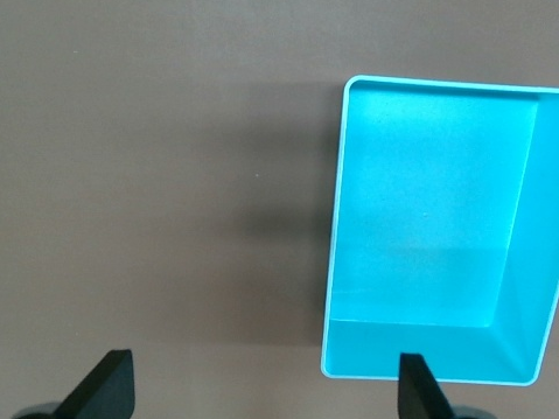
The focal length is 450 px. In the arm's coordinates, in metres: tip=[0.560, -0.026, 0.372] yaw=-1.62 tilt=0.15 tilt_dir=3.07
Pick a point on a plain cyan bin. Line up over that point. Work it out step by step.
Plain cyan bin: at (456, 232)
Going straight down, the gripper lands at: (288, 166)
Gap right in the image: about 0.203 m
Gap up in the image: about -0.084 m
Image right, in the arm's axes = (cos(yaw), sin(yaw)) = (cos(-1.62), sin(-1.62)) = (-0.049, -0.999)
Image up, in the arm's axes = (-sin(yaw), cos(yaw)) = (0.999, -0.049)
Move = gap right * image right + gap up * image up = 0.203 * (-0.049, -0.999) + (-0.084) * (0.999, -0.049) = (-0.094, -0.199) m
Goal = tip + move = (0.560, -0.026) + (-0.094, -0.199) = (0.466, -0.225) m
Length of the move = sqrt((-0.094)^2 + (-0.199)^2) = 0.220 m
Lined up before the move (within 0.02 m)? 0.220 >= 0.02, so no
